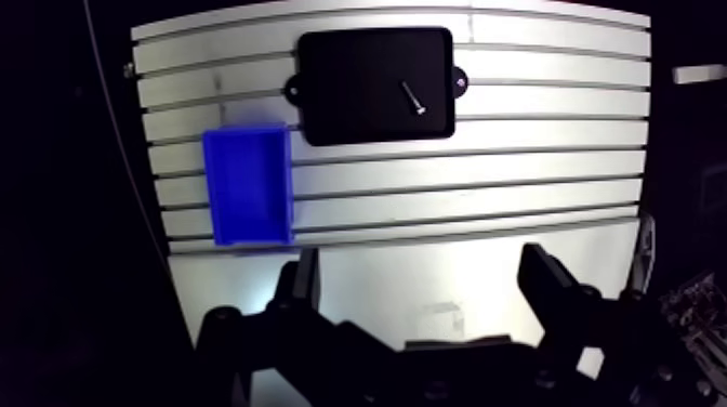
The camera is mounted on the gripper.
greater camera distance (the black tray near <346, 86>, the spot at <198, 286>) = spot at <198, 286>
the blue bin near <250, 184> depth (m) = 0.570
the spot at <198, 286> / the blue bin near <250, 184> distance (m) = 0.191
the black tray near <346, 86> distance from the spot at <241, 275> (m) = 0.318
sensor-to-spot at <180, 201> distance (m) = 0.581
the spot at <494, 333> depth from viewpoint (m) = 0.667
